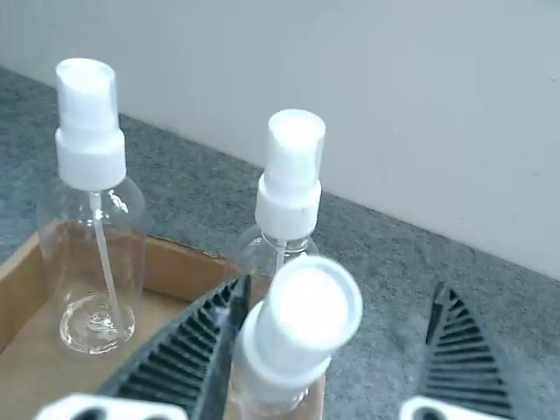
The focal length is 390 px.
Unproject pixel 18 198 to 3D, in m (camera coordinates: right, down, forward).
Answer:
(-0.181, -0.008, 0.265)

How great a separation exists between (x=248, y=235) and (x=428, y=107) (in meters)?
0.22

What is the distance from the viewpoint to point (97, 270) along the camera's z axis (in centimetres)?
17.2

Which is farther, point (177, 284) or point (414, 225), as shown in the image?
point (414, 225)

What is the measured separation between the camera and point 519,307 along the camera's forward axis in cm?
32.1

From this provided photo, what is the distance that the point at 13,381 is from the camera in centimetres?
17.9

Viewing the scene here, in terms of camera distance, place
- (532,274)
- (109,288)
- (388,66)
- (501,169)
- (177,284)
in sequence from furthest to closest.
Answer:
(532,274), (501,169), (388,66), (177,284), (109,288)

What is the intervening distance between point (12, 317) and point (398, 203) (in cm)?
30.0

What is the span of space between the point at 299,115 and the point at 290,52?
21.5 cm

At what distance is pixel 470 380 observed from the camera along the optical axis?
8.1 cm

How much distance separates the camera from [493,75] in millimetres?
289

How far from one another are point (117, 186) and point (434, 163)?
267mm

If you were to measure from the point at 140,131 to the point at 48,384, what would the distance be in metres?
0.24

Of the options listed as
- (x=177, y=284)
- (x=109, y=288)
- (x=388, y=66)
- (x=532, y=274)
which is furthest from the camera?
(x=532, y=274)

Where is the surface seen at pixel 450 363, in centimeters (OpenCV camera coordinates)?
(3.5, 3.3, 8.7)

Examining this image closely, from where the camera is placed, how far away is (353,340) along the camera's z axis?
0.824 feet

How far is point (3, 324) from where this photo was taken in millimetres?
182

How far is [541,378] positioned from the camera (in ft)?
0.89

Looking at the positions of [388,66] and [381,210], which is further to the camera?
[381,210]

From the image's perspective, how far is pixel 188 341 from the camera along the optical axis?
0.307 feet

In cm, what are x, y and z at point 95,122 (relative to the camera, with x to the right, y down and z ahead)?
(-6.4, -2.9, 13.1)

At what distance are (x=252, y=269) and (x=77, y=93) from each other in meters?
0.09

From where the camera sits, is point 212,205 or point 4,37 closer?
point 212,205
